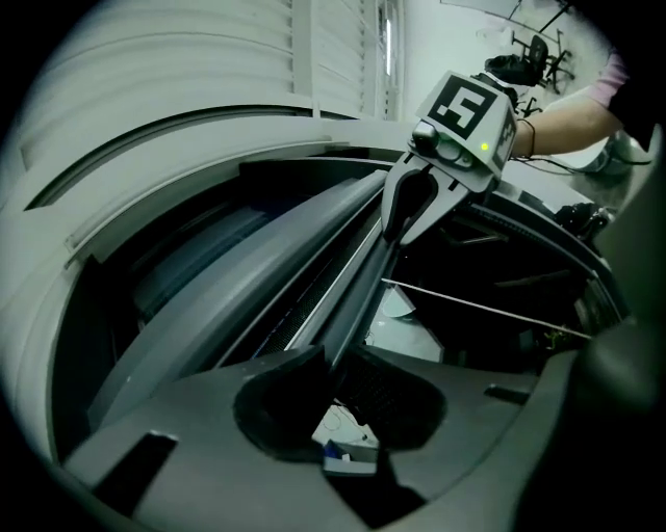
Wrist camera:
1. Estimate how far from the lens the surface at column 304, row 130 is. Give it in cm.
Somewhere near 88.5 cm.
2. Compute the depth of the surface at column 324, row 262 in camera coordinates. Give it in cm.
I'd say 15.2 cm.
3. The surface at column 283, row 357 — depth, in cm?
6.8 cm.
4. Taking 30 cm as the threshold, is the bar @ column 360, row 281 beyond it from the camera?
No.
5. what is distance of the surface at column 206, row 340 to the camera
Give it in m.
Estimated at 0.092 m.
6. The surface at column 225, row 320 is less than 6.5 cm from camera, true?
No.
